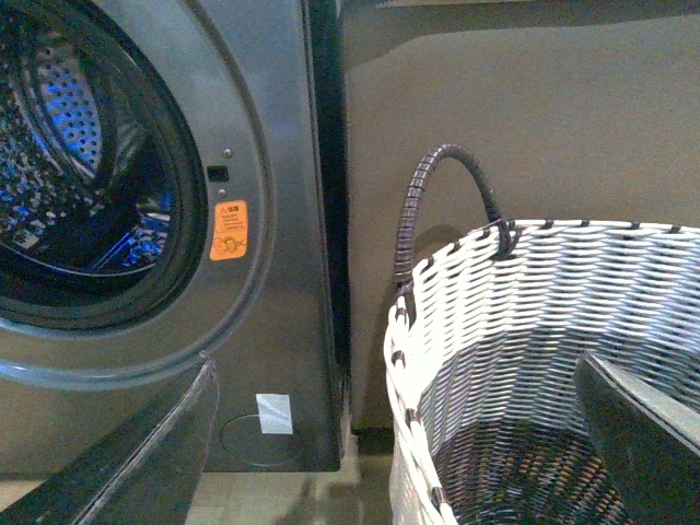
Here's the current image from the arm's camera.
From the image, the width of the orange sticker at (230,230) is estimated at 3.3 cm.
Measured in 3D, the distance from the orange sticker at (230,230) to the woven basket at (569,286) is 32.5 cm.
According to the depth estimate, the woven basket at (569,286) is 40.6 cm from the camera.
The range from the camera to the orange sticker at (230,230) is 41.7 cm.
